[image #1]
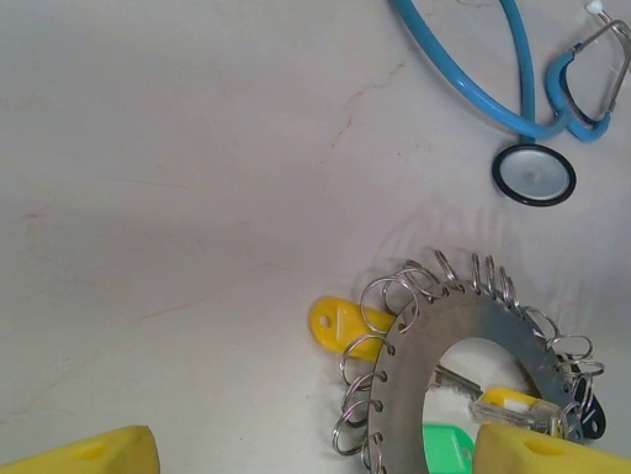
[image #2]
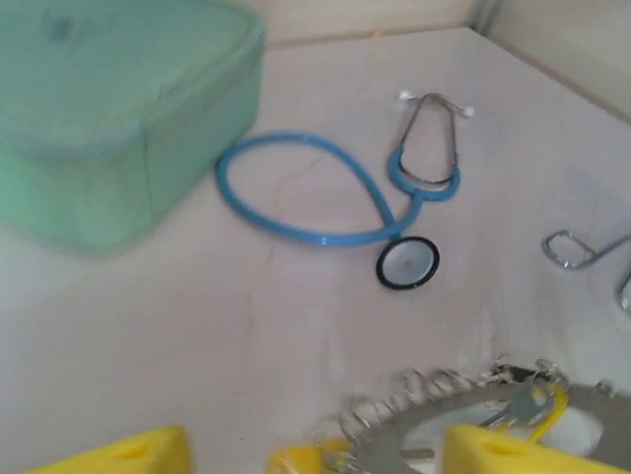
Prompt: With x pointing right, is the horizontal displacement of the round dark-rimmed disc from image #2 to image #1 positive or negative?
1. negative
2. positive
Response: 2

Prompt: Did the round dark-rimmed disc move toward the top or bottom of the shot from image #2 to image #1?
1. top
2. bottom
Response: 1

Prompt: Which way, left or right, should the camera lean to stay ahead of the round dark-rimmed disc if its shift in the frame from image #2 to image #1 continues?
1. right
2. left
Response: 1

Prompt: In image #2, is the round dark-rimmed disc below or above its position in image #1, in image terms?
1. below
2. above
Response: 1

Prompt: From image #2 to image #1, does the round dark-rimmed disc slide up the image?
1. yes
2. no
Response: 1

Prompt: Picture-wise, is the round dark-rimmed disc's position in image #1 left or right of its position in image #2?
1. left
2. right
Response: 2

